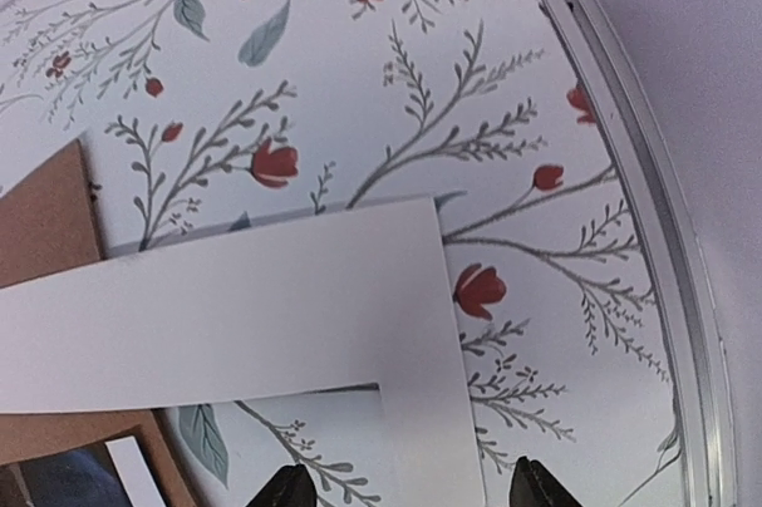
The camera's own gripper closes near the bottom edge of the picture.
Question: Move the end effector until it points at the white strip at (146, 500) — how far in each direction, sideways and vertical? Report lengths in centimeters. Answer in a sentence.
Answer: Before approaching the white strip at (146, 500), the arm must first move 9.1 cm to the left and 3.6 cm down.

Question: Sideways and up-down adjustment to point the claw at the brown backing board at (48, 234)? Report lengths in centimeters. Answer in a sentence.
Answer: For the TCP to aim directly at the brown backing board at (48, 234), the required in-plane correction is 13.6 cm to the left and 4.6 cm up.

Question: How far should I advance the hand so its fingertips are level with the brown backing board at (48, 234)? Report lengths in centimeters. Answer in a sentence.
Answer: In the pointing direction, the distance still to close between the jaws and the brown backing board at (48, 234) is 5.5 cm.

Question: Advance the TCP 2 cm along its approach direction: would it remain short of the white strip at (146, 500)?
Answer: no

